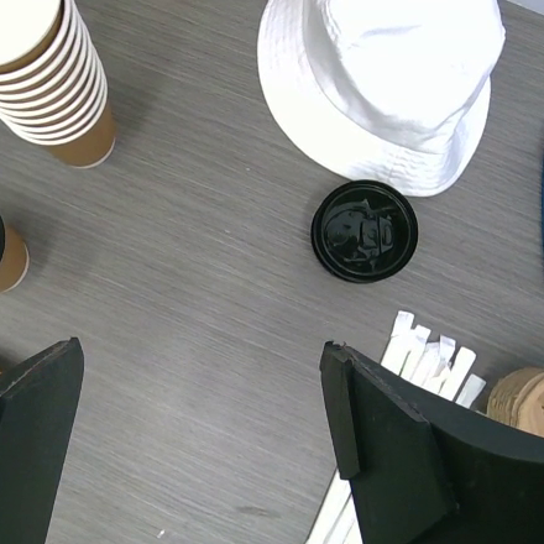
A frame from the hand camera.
Operator: Say the black lid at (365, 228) is blown rightward. Does it drift toward the middle or the edge of the image?
Robot: the edge
Operator: Suppose the planner mirrors the frame horizontally. Which side, right or left, holds the black lid?
Robot: left
